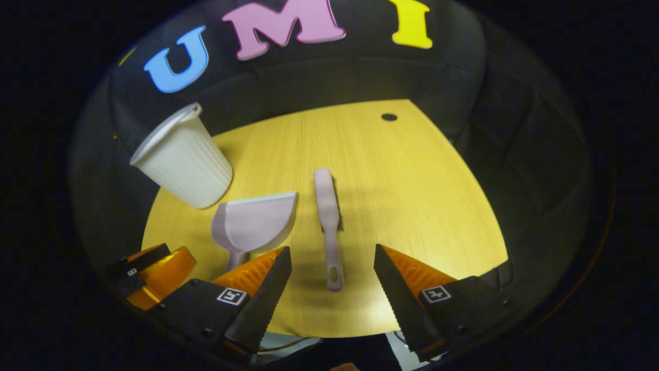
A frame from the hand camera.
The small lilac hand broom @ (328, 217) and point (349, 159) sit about 0.188 m from each other.
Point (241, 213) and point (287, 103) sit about 0.440 m from each other.
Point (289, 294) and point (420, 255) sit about 0.227 m from each other.
